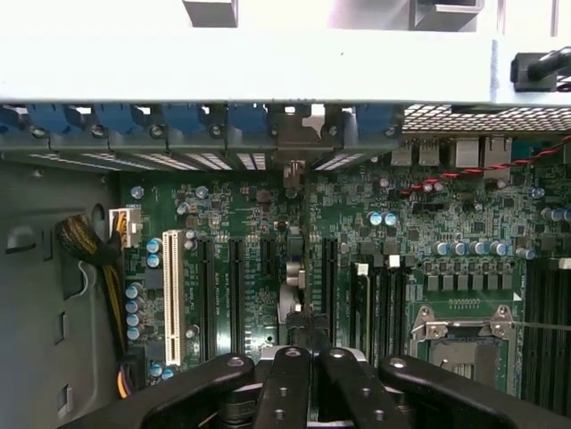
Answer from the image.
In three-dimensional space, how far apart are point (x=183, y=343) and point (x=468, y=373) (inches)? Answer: About 7.8 in.
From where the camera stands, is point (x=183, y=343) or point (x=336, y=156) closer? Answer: Point (x=336, y=156).
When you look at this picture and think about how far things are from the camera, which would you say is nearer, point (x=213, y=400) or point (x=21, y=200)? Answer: Point (x=213, y=400).
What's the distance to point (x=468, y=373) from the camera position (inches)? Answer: About 9.6 in.
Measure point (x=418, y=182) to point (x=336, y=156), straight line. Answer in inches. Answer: About 4.2 in.
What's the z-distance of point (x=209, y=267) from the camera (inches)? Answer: About 9.1 in.
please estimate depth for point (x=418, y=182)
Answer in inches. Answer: About 9.0 in.
